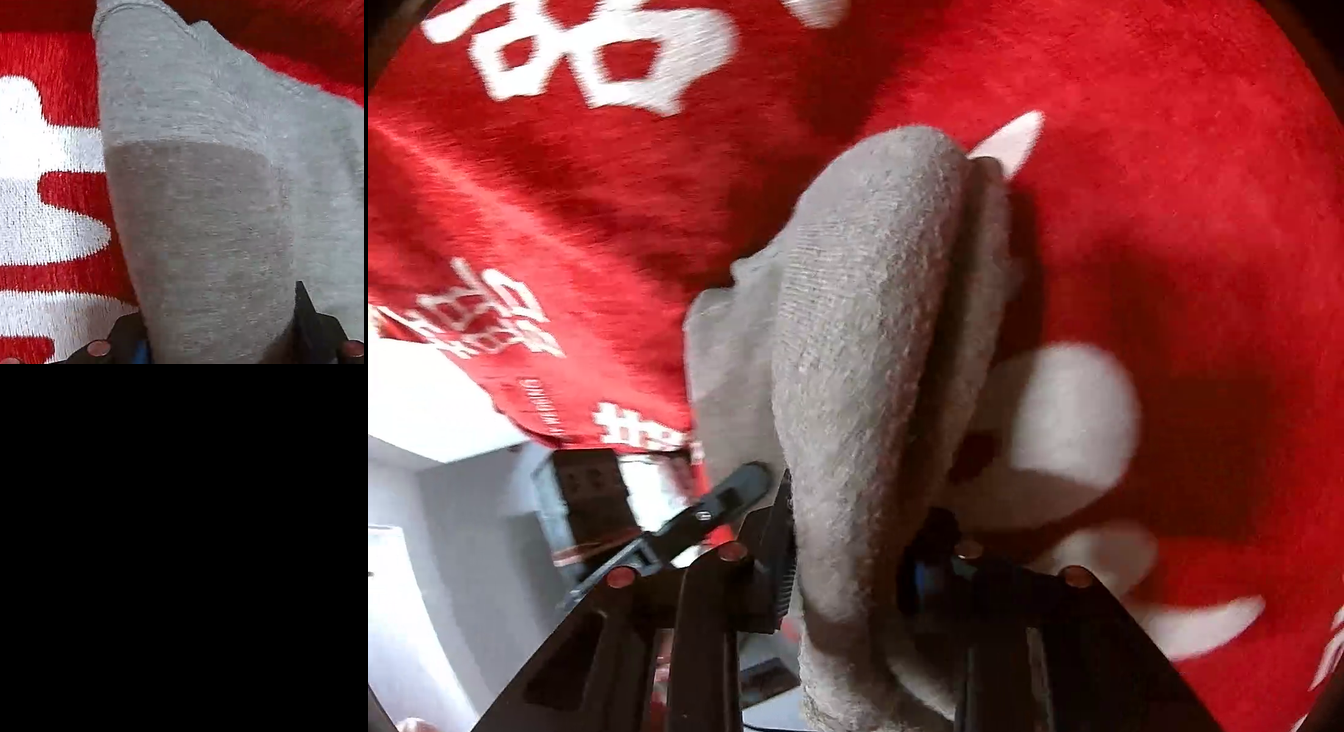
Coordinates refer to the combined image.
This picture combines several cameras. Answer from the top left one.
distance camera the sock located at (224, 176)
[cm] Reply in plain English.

In this image, the depth of the sock located at (224, 176) is roughly 9.8cm.

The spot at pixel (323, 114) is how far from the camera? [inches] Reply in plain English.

The range from the camera to the spot at pixel (323, 114) is 7.4in.

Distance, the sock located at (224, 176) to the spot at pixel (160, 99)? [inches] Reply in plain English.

Between the sock located at (224, 176) and the spot at pixel (160, 99), the distance is 1.3in.

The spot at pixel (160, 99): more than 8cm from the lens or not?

yes

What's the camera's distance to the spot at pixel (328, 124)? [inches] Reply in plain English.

The camera is separated from the spot at pixel (328, 124) by 7.3in.

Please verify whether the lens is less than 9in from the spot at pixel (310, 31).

yes

